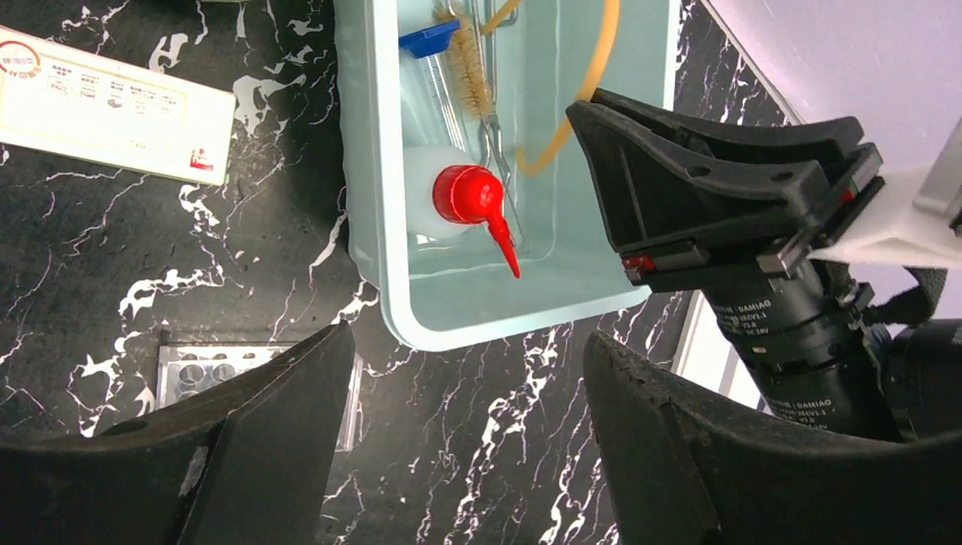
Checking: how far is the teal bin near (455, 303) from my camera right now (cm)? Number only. 32
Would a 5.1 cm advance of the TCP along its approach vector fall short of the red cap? yes
